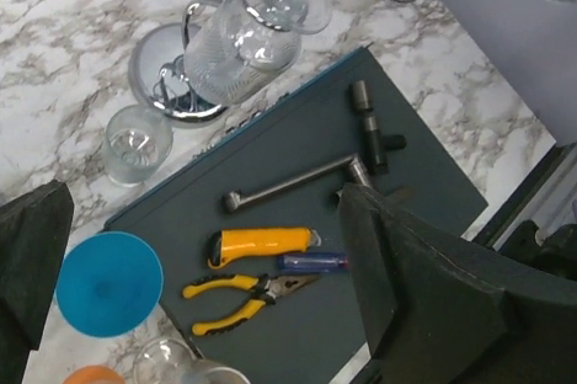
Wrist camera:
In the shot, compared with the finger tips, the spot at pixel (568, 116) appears higher.
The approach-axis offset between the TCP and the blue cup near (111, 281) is 89 mm.
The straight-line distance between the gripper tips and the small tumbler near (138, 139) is 366 mm.
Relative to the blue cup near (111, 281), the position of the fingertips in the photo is higher.
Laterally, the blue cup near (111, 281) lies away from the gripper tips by 92 mm left.
